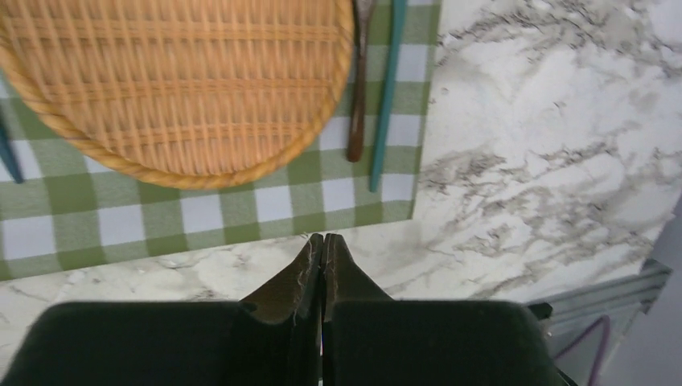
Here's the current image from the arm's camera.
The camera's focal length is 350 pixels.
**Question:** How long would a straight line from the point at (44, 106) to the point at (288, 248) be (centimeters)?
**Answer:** 18.3 centimeters

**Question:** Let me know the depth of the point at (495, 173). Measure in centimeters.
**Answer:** 32.7 centimeters

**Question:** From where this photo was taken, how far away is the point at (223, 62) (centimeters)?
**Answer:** 20.5 centimeters

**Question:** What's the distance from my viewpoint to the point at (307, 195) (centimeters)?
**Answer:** 26.5 centimeters

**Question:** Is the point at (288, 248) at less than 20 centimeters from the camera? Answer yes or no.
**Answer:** no

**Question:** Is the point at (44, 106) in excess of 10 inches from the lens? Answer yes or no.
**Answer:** no

